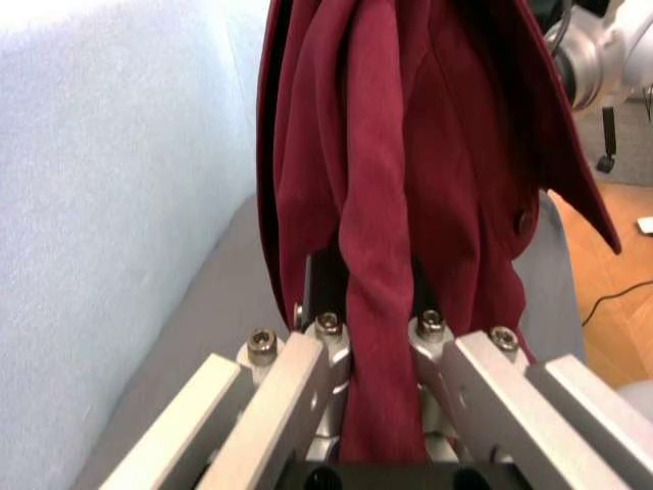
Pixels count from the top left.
- I need the actual distance from the point at x=52, y=360 to the point at x=203, y=339, not the on-screen one.
- About 19.1 centimeters
- How far off is the point at x=228, y=223 from whoever took this picture?
- About 70.2 centimeters
- Is the point at x=52, y=360 or the point at x=113, y=384 the nearer one?
- The point at x=52, y=360
- what is distance of the point at x=203, y=339 to the camera
- About 53.3 centimeters
